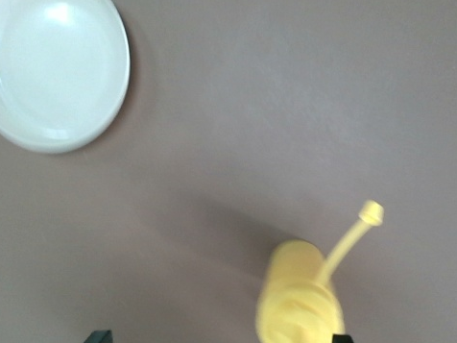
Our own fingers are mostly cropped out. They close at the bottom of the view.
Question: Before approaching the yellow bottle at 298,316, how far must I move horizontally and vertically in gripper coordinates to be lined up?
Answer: Shift 4.6 cm right and 3.1 cm down.

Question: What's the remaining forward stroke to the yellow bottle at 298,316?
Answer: Approximately 10.0 cm.

